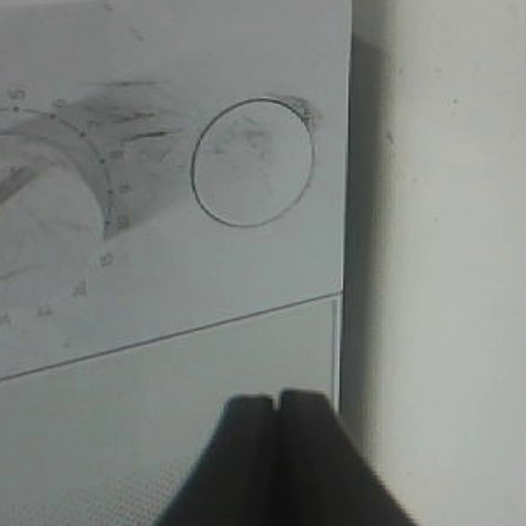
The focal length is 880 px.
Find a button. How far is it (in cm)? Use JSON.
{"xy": [252, 162], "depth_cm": 23.3}
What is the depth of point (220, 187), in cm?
23.2
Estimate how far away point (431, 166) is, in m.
0.240
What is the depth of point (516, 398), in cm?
22.4
